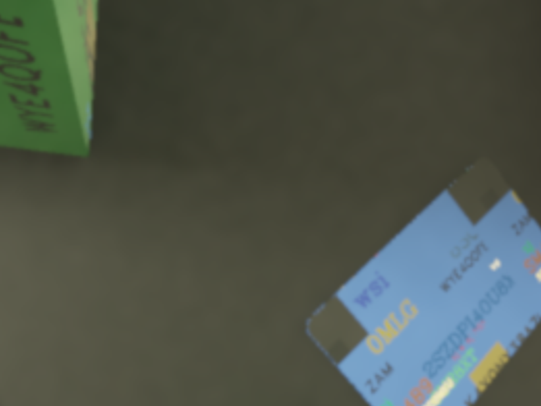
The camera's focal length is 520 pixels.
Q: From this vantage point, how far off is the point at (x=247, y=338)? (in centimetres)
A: 13.5 cm
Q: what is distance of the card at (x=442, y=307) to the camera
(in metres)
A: 0.150 m
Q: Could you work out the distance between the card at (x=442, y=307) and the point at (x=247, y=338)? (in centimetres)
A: 6.0 cm
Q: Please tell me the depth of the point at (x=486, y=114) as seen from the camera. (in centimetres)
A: 17.4 cm
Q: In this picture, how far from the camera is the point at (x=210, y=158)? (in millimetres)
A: 147 mm
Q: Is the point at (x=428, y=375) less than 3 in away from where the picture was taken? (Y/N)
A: N
